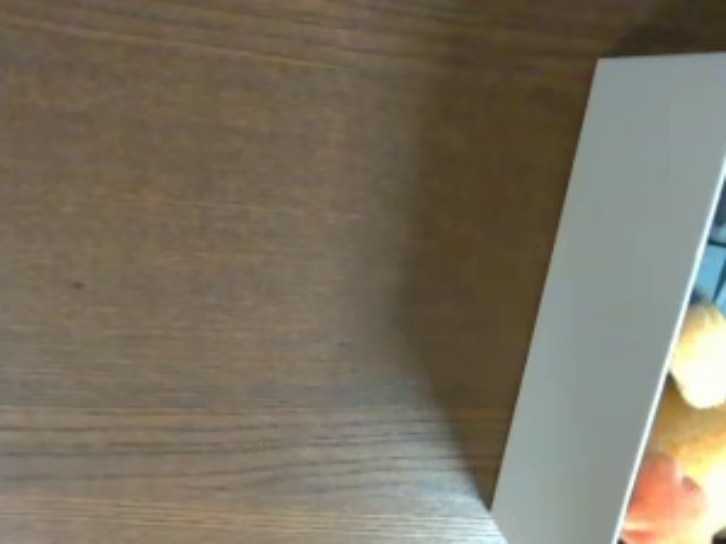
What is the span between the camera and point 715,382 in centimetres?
24.3

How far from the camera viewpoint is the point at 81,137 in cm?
27.7

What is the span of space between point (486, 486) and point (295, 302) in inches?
4.60

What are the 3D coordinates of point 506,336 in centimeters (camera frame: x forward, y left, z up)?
(32.1, -5.7, -2.6)

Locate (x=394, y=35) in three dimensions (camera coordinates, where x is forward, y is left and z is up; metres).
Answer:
(0.288, -0.011, 0.084)

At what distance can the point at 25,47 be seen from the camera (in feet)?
0.88

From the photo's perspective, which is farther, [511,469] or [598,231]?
[511,469]

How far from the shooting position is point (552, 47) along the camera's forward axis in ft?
0.98

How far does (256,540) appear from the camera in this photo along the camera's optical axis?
324 mm

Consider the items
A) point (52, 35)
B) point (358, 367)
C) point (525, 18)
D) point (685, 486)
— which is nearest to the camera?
point (685, 486)

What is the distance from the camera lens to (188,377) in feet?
0.99

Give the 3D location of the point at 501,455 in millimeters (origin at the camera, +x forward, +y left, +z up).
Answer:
(333, -58, -78)

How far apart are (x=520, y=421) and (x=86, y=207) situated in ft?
0.62

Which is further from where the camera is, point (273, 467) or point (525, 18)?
point (273, 467)

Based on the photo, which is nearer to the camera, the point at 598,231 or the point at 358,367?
the point at 598,231

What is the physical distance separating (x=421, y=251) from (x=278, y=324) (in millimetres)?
62

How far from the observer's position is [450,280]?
312 mm

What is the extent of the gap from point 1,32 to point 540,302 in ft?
0.73

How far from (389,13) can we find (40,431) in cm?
20.5

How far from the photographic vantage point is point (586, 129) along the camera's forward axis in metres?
0.30

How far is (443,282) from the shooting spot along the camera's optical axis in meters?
0.31

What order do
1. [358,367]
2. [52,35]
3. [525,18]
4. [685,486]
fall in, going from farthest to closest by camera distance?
[358,367] → [525,18] → [52,35] → [685,486]
